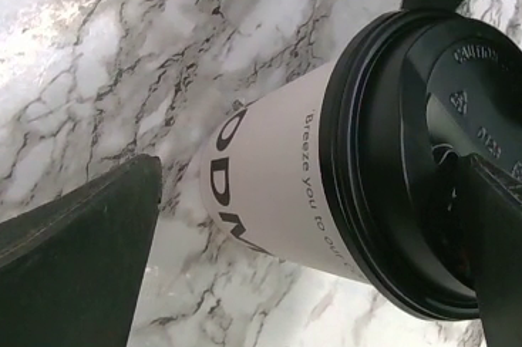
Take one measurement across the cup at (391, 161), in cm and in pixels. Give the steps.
True size ≈ 8.9 cm
Edge pixels: (313, 267), (491, 28)
Apparent size = sqrt((491 - 313)^2 + (267 - 28)^2) = 298 px
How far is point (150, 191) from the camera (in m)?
0.143
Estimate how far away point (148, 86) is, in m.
0.222
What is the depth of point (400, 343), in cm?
28.4
